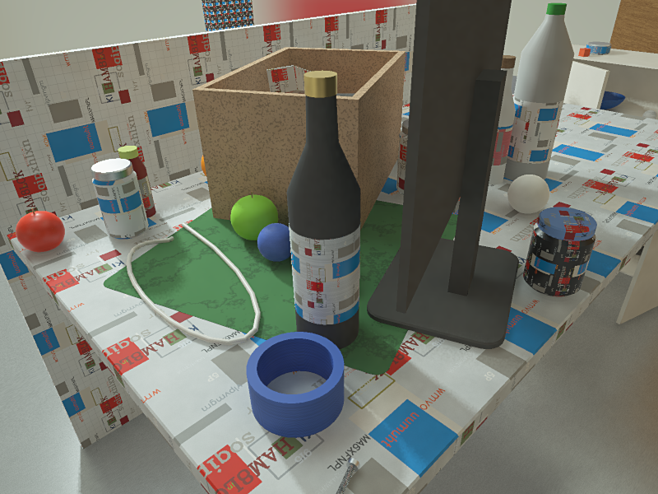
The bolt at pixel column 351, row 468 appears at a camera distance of 17 inches.
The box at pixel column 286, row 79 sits 30 inches from the camera.
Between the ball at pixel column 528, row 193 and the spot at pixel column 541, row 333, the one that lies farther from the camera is the ball at pixel column 528, row 193.
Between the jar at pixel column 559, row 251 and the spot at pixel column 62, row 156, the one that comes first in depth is the jar at pixel column 559, row 251.
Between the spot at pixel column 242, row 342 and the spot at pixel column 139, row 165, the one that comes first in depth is the spot at pixel column 242, row 342.
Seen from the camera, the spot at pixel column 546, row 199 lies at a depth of 32 inches.
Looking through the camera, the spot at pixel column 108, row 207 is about 30 inches away.
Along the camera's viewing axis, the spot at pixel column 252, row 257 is 29 inches out.
